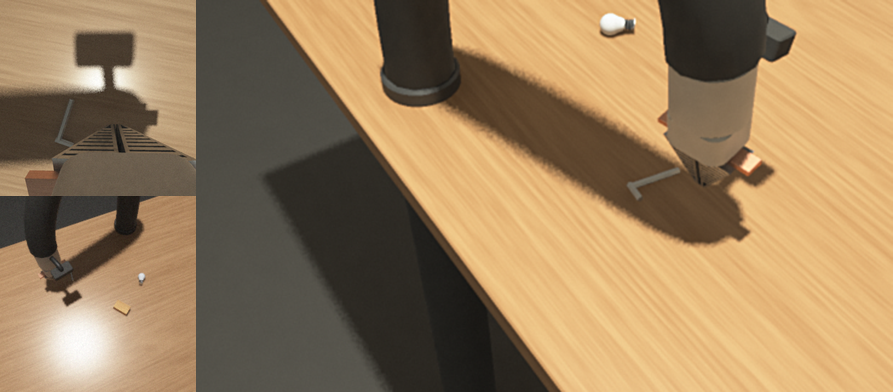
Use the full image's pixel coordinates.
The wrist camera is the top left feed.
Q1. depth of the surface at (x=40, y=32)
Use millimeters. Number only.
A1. 149

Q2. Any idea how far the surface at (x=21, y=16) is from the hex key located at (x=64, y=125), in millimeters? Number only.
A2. 127

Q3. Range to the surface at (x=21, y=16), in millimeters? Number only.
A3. 147

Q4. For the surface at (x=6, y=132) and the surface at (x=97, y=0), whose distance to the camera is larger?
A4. surface at (x=6, y=132)

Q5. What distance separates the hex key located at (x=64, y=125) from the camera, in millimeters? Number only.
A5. 162

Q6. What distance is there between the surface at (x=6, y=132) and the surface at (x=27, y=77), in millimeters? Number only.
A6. 76

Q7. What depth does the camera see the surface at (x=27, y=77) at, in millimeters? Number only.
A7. 159

